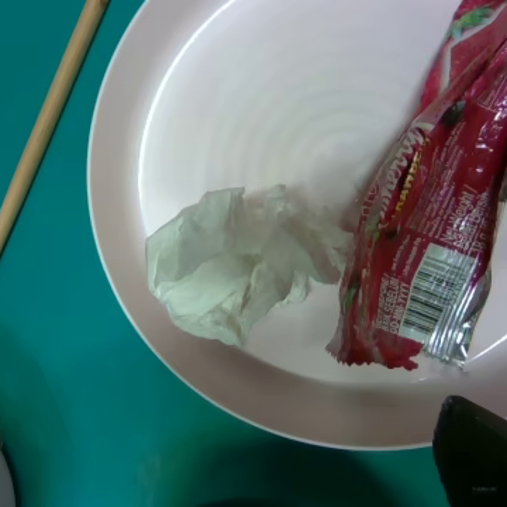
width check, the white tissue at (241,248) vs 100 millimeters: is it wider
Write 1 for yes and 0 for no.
0
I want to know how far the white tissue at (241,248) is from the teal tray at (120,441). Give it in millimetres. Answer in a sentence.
The distance separating the white tissue at (241,248) and the teal tray at (120,441) is roughly 111 millimeters.
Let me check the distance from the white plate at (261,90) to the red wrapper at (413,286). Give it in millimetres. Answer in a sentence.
Taking depth into account, the white plate at (261,90) and the red wrapper at (413,286) are 89 millimeters apart.
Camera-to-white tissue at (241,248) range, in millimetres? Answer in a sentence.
The camera is separated from the white tissue at (241,248) by 143 millimeters.
